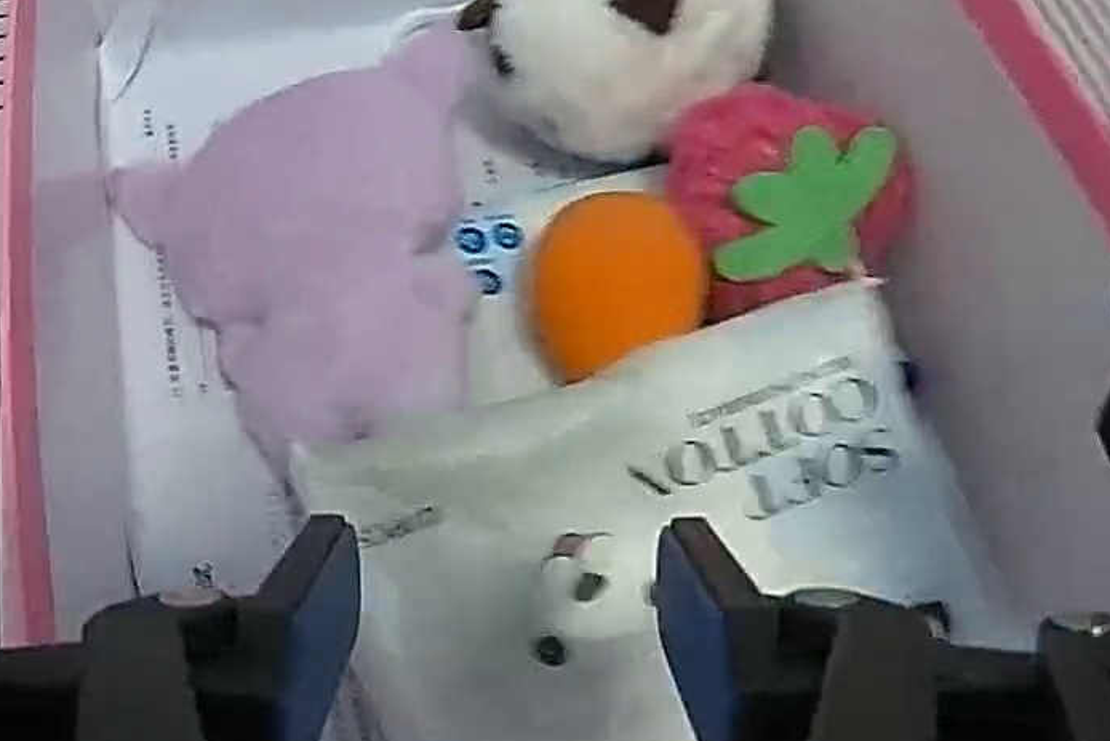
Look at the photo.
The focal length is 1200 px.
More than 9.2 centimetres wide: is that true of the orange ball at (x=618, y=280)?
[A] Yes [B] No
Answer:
[B] No
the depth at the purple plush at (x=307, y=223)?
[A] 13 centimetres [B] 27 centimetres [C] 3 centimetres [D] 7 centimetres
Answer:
[B] 27 centimetres
